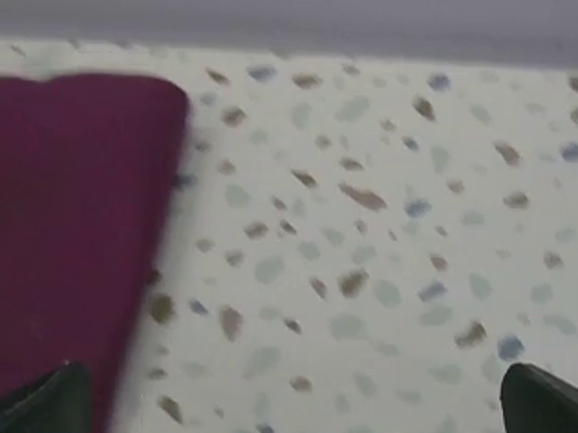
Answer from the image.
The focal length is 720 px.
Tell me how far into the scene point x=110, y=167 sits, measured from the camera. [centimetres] 41.8 centimeters
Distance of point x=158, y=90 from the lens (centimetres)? 45.0 centimeters
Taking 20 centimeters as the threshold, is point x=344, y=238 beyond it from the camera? yes
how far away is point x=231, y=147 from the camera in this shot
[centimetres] 47.6 centimeters
